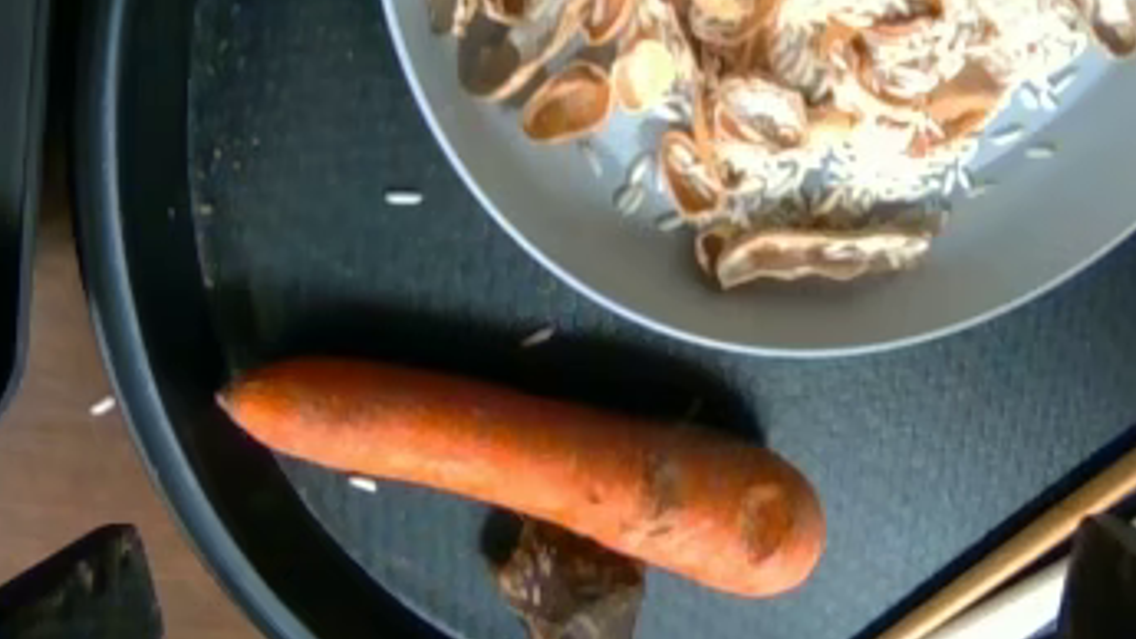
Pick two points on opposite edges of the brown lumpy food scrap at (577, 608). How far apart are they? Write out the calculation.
True size ≈ 3.4 cm
Opposite edges: (494, 573), (634, 632)
Size in the image = √((634 - 494)² + (632 - 573)²) = 152 px
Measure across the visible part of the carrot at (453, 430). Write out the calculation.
True size ≈ 12.4 cm
Opposite edges: (253, 369), (820, 543)
Size in the image = √((820 - 253)² + (543 - 369)²) = 593 px
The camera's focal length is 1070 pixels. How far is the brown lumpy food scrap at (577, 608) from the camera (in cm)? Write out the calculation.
Distance = focal length · true size / size in the image = 1070 · 3.4 / 152 = 23.9 cm
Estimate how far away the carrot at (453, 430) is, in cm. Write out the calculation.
Distance = focal length · true size / size in the image = 1070 · 12.4 / 593 = 22.4 cm
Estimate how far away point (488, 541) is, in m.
0.243
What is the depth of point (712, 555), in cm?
22.2
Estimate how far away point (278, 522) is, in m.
0.215
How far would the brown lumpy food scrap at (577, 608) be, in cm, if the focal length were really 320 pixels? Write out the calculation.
Distance = focal length · true size / size in the image = 320 · 3.4 / 152 = 7.2 cm
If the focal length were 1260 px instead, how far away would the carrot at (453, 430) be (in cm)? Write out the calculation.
Distance = focal length · true size / size in the image = 1260 · 12.4 / 593 = 26.3 cm
